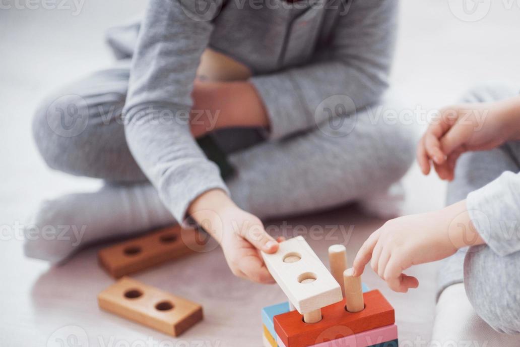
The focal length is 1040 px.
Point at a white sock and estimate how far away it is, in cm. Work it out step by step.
Pixel: (92, 219)
Edge pixels: (24, 238), (160, 201)
Span in pixels = sqrt((160 - 24)^2 + (238 - 201)^2) = 141 px
Real span: about 16.0 cm
Distance from the camera = focal length * real span / span in pixels = 1040 * 16.0 / 141 = 118.0 cm
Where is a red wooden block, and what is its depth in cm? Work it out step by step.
Pixel: (334, 323)
Edge pixels: (278, 334), (392, 309)
Span in pixels = sqrt((392 - 278)^2 + (334 - 309)^2) = 117 px
Real span: about 10.5 cm
Distance from the camera = focal length * real span / span in pixels = 1040 * 10.5 / 117 = 93.3 cm
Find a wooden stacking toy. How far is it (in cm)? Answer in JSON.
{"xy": [327, 324], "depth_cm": 92.9}
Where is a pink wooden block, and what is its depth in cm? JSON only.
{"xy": [339, 345], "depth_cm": 94.0}
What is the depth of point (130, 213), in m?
1.198
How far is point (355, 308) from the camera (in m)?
0.945
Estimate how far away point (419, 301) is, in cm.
108.0
